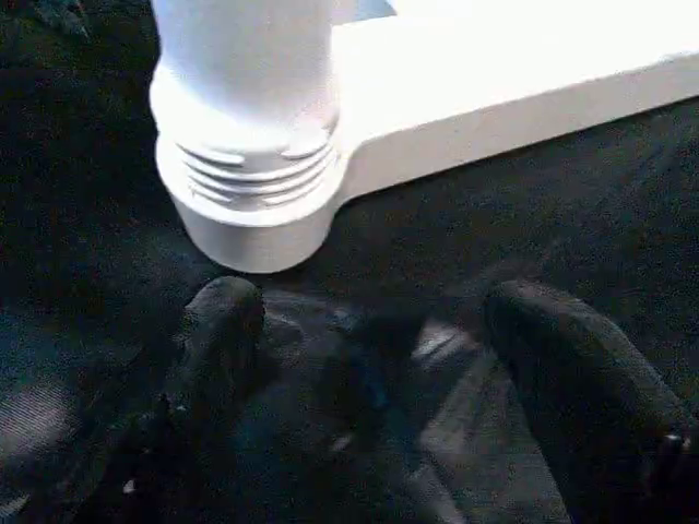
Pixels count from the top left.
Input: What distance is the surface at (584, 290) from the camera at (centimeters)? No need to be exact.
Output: Somewhere near 17 centimetres.
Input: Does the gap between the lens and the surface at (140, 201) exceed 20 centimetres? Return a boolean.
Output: False
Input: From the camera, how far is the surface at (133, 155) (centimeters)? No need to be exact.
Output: Estimated at 16 centimetres.
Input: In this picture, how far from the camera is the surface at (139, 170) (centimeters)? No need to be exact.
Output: The depth is 16 centimetres.
